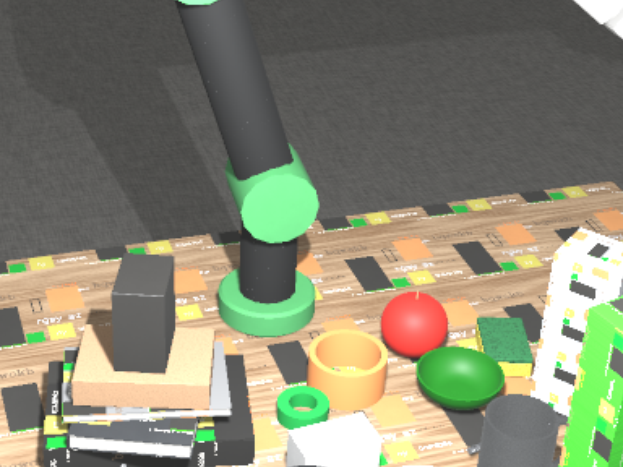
How far from the camera would you say the sponge at (505, 344) is? Reply in plain English.
In this image, the depth of the sponge at (505, 344) is roughly 5.1 feet.

Please identify which of the box at (143, 313) and the spot at (31, 333) is nearest the camera. Reply in plain English.
Of the two, the box at (143, 313) and the spot at (31, 333), the one nearest the camera is the box at (143, 313).

How far is the spot at (166, 245) from where the picture was taken? Reply in plain English.
Along the camera's viewing axis, the spot at (166, 245) is 5.8 feet out.

Would you say the spot at (554, 388) lies more than 2.2 feet from where the camera is? True or false?
True

I want the depth gap: how far behind the spot at (565, 453) is the spot at (260, 430)? Reply in plain English.
In this image, the spot at (260, 430) is behind the spot at (565, 453) by roughly 0.7 feet.

Report the depth value at the spot at (257, 299). Reply in plain English.
The depth of the spot at (257, 299) is 5.2 feet.

distance from camera to the spot at (560, 352)? Reply in plain English.
The depth of the spot at (560, 352) is 4.7 feet.

